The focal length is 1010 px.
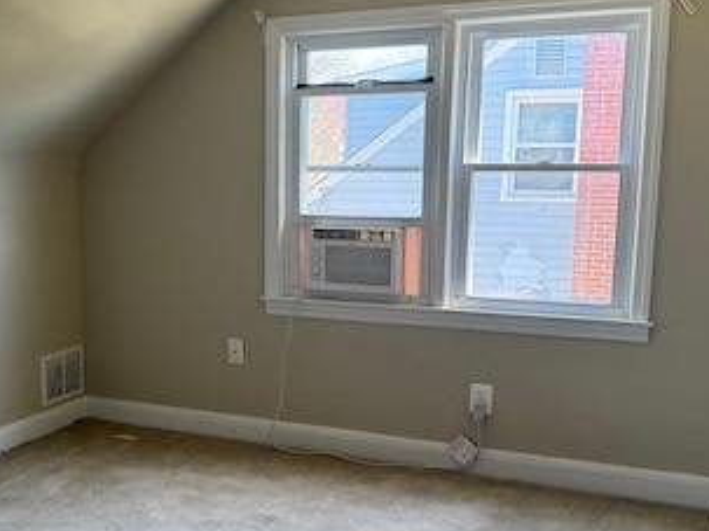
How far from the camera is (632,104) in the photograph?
3.83m

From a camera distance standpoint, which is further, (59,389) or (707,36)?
(59,389)

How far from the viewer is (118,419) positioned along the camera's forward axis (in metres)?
4.66

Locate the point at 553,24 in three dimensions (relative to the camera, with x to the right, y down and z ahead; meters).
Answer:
(0.71, -0.88, 3.89)

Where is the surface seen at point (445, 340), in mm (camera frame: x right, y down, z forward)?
(355, 301, 4121)

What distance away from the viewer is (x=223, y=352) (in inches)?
176

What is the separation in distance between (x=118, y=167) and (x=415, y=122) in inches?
53.9

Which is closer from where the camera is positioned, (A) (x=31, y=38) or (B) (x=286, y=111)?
(A) (x=31, y=38)

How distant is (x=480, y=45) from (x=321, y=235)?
0.97m

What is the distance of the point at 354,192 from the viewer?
4240mm

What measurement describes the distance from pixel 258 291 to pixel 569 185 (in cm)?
134

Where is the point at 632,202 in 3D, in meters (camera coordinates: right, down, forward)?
(0.99, -0.22, 3.85)

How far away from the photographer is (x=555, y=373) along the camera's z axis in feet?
13.1

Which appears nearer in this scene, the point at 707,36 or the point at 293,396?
the point at 707,36

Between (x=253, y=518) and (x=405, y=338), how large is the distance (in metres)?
1.04

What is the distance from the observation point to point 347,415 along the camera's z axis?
430 cm

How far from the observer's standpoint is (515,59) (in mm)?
3962

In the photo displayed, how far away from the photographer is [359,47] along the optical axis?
418 cm

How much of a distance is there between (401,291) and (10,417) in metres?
1.76

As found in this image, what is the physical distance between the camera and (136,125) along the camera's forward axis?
176 inches

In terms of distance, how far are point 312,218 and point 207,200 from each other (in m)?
0.48
